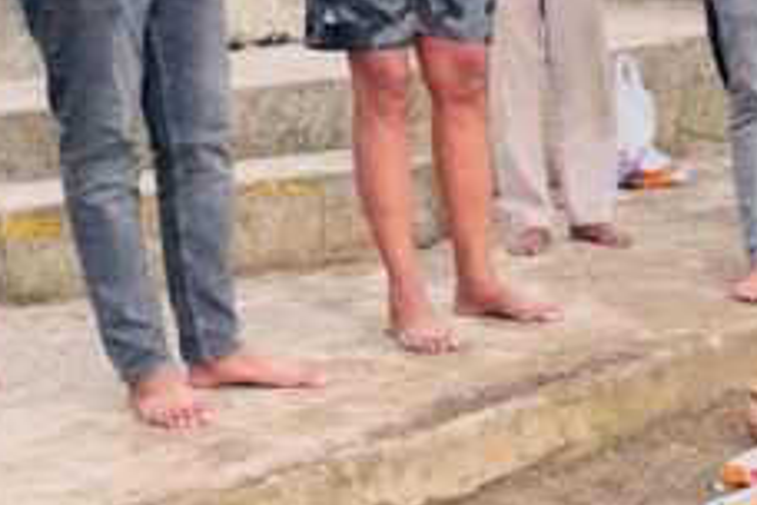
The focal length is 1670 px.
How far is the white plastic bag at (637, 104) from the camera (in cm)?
591.8
